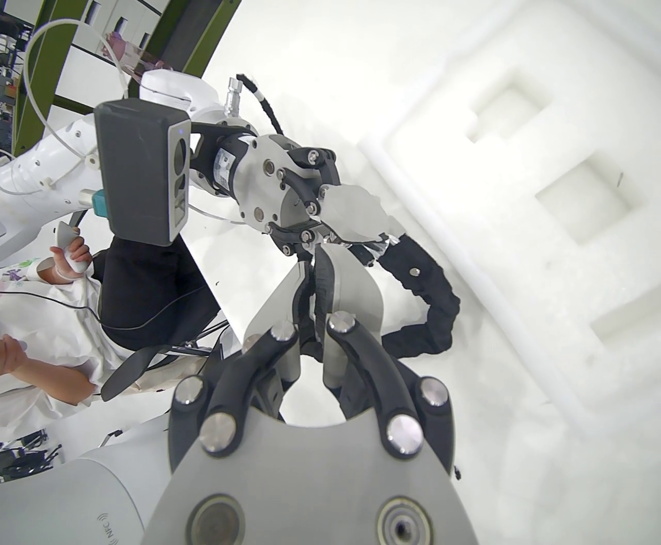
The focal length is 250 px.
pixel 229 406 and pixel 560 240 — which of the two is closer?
pixel 229 406

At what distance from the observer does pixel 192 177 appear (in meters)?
0.223

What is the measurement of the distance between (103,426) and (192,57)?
2852 mm

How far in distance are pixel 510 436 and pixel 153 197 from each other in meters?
0.344

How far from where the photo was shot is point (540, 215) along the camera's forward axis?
17.3cm

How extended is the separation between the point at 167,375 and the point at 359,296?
3.039 ft

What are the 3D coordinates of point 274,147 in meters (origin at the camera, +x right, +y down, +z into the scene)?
(-0.035, -0.083, 0.176)

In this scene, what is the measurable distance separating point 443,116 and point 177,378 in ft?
3.248

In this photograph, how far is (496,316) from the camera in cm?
18.5

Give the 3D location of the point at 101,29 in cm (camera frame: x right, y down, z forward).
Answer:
(-104.9, -111.2, 102.0)

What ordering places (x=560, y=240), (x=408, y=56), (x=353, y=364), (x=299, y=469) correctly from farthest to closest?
(x=408, y=56) → (x=560, y=240) → (x=353, y=364) → (x=299, y=469)

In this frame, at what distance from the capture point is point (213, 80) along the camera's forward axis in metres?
0.399

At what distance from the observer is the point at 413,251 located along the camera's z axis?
0.582ft

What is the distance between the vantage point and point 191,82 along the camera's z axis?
22.0 cm

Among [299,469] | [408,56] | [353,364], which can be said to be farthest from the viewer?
[408,56]

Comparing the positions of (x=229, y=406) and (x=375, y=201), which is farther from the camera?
(x=375, y=201)

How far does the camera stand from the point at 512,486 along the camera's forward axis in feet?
0.701

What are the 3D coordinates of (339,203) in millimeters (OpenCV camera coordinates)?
(10, -37, 155)

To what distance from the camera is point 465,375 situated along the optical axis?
0.236 meters

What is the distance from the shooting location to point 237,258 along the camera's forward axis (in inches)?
15.50

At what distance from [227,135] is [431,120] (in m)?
0.175

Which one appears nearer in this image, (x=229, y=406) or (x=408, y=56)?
(x=229, y=406)

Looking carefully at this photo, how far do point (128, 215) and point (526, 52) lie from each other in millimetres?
298
